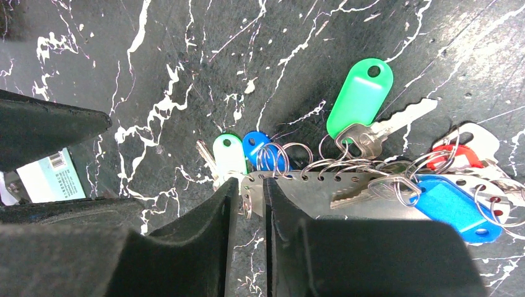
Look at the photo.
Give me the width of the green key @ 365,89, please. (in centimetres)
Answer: Roughly 2.2 cm
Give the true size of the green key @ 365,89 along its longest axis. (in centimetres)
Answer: Roughly 3.8 cm
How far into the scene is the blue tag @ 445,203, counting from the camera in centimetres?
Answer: Roughly 13.5 cm
